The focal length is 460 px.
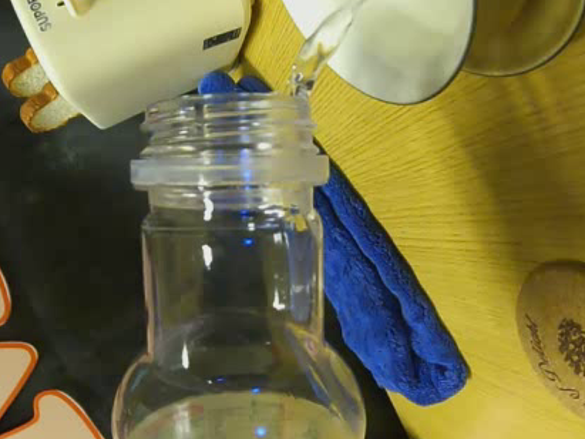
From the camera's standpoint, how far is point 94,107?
0.332m

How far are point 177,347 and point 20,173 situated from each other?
18.18 inches

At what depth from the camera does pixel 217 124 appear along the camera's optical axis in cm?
8.2

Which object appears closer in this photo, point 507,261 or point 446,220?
point 507,261

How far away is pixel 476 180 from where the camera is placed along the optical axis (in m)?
0.221

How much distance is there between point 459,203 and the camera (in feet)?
0.800

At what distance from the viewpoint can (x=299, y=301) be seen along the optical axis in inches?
3.52

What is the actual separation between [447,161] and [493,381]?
0.183 metres

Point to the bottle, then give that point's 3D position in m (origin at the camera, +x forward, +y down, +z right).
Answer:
[239,364], at (0.084, 0.032, -0.010)

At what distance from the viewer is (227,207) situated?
0.270 ft

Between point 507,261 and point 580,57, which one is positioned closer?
point 580,57

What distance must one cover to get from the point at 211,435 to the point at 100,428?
1.501ft

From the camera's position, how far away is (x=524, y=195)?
192 mm

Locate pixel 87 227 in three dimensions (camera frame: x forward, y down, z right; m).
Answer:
(0.456, 0.006, -0.220)

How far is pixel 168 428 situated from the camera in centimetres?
8.2

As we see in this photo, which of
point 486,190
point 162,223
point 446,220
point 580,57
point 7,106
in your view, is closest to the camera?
point 162,223

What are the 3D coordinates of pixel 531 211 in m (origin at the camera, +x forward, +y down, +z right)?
(0.191, -0.006, 0.111)

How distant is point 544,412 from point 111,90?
396mm
